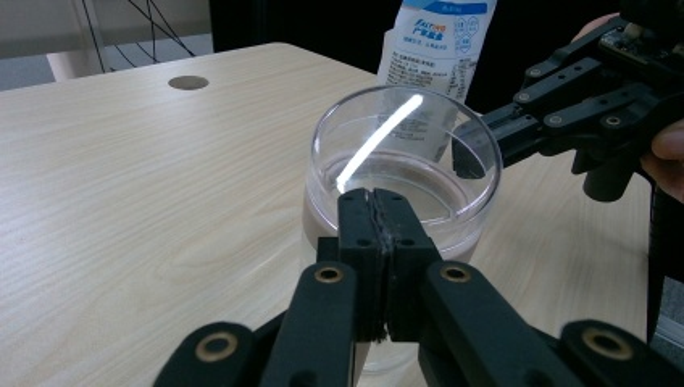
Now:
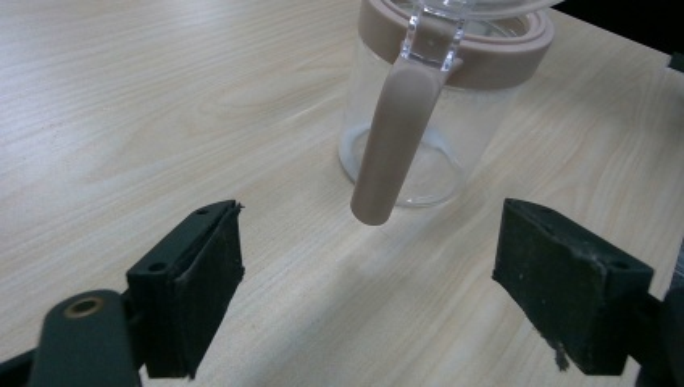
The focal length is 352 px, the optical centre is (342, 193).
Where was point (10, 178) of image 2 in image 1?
out of view
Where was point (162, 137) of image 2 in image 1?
[111, 316]
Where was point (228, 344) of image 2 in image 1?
out of view
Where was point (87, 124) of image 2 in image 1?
[29, 308]
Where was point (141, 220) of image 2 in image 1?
out of view
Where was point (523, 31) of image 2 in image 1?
[456, 225]
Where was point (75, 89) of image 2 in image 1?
[21, 263]
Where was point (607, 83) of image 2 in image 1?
[549, 196]
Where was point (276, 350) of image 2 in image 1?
out of view
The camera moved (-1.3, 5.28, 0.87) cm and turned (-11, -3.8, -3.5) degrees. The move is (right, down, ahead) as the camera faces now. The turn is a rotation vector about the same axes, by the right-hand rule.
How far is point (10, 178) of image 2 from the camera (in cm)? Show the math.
Same point in image 1: out of view, so can't triangulate
Depth ≈ 16.6 cm
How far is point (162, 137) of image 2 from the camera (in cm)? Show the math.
Same point in image 1: (111, 316)
Lens distortion: small
With the camera's turn undone = (111, 316) rotated by (11, 3.8, 3.5) degrees = (147, 229)
Shift in y = 229 − 137 = 92 px
Pixels from centre = 229 − 193 = 36 px
Depth = (focal length × move down − pixels from centre × move ahead) ÷ shift = (352 × 5.28 − 36 × 0.87) ÷ 92 = (1858.56 − 31.32) ÷ 92 = 1827.24 ÷ 92 = 19.9 cm
